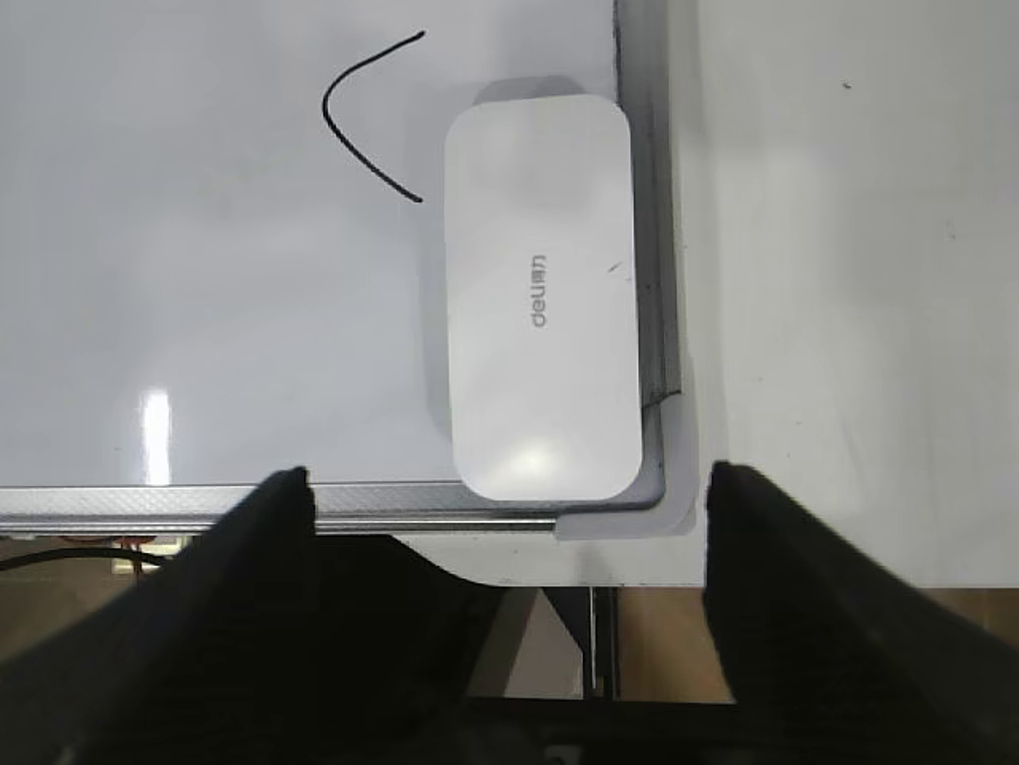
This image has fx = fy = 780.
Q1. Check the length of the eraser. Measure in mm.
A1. 129

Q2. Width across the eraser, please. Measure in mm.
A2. 59

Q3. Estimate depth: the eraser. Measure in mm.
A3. 240

